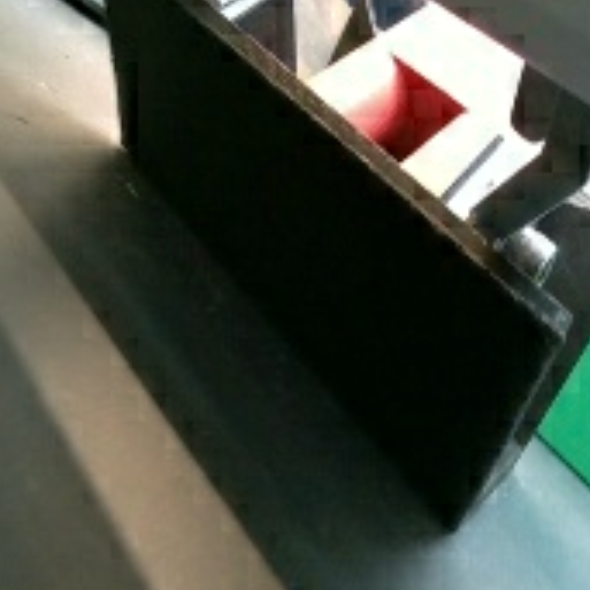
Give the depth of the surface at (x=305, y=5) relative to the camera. 57.0 centimeters
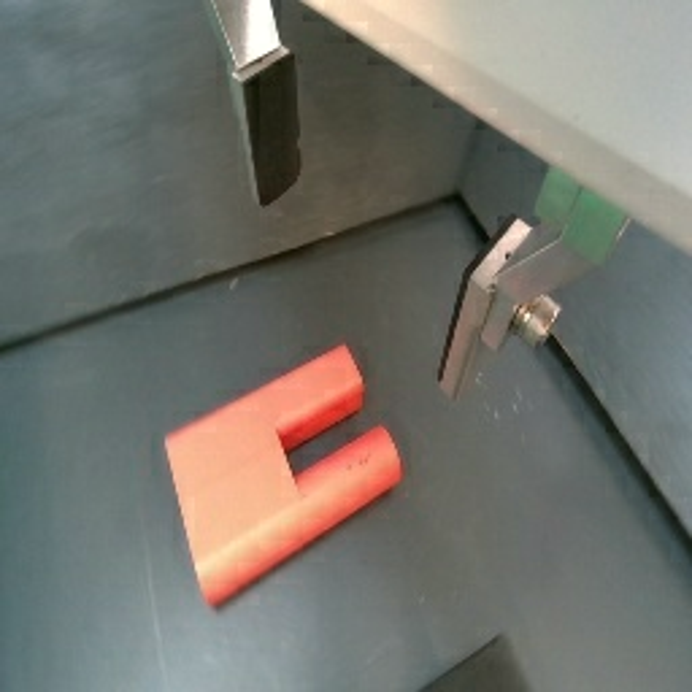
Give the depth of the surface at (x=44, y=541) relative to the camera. 20.2 centimeters
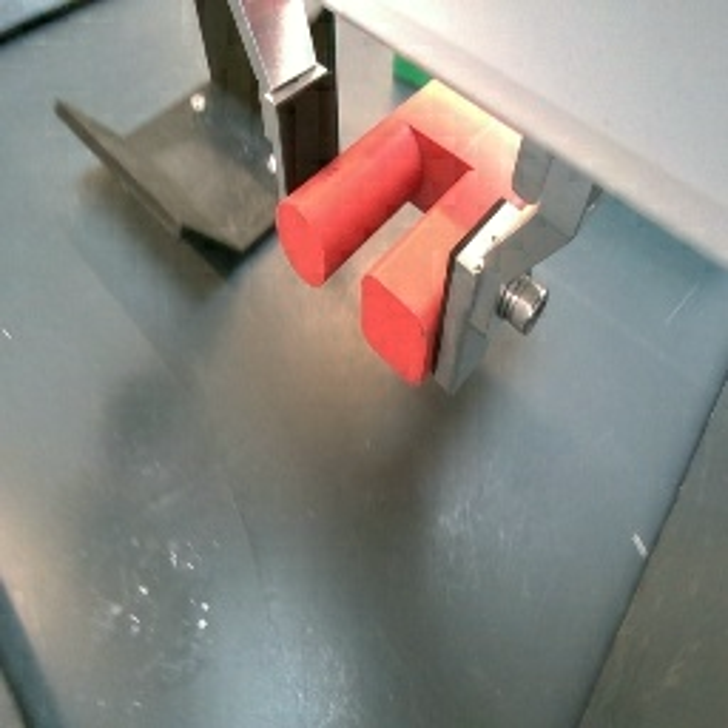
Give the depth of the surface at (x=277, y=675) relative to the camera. 14.9 centimeters
